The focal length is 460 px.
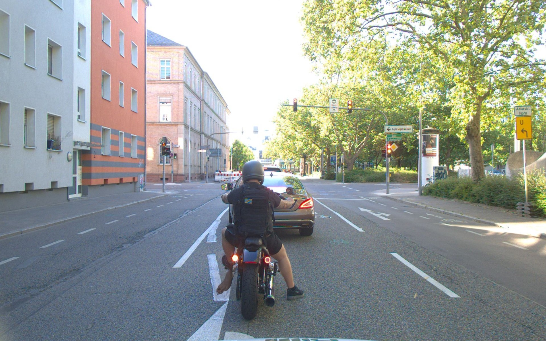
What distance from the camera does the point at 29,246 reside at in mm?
9514

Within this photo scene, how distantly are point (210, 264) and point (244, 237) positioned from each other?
105 inches

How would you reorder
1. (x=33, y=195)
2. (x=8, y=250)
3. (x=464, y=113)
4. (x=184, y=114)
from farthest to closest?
(x=184, y=114), (x=464, y=113), (x=33, y=195), (x=8, y=250)

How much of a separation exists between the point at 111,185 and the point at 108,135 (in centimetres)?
264

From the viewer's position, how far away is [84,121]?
21.2m

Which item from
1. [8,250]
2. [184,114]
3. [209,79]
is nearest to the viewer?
[8,250]

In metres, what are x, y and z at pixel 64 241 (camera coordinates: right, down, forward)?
(-4.63, 1.53, 10.00)

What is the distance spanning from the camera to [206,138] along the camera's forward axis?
210ft

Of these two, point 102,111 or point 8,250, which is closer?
point 8,250

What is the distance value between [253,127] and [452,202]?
1317 inches

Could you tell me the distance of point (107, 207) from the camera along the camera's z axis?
18.3 meters

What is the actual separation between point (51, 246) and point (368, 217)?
9521 mm

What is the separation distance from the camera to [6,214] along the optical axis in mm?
14325

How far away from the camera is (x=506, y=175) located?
18455 millimetres

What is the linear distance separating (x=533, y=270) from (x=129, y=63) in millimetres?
25200

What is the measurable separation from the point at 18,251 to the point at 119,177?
17.3m

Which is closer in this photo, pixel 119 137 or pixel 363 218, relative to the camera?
pixel 363 218

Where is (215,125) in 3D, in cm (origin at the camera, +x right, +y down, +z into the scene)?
(-1003, -658, 7454)

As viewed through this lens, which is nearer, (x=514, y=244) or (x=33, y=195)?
(x=514, y=244)

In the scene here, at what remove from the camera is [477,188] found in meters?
19.8

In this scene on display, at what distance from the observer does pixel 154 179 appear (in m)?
48.0

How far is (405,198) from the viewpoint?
81.2 ft

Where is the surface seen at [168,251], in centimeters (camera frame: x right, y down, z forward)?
(-209, 152, 878)
